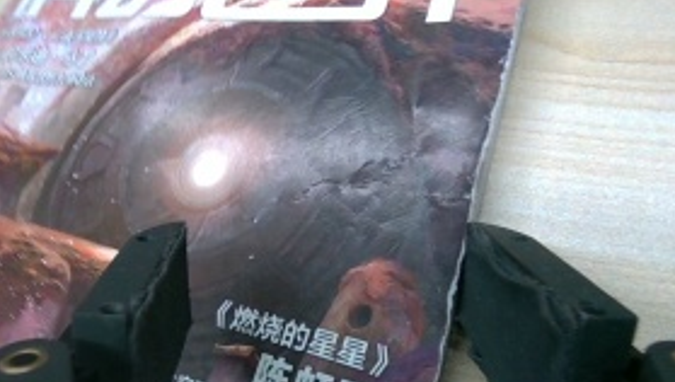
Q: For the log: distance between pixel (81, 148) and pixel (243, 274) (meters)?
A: 0.077 meters.
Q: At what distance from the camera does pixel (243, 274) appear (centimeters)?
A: 10.6 centimeters.
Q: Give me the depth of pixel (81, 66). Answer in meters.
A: 0.166 meters.
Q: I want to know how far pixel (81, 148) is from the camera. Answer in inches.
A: 5.9 inches.
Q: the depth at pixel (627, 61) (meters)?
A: 0.129 meters.
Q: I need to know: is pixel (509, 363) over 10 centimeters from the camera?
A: No.
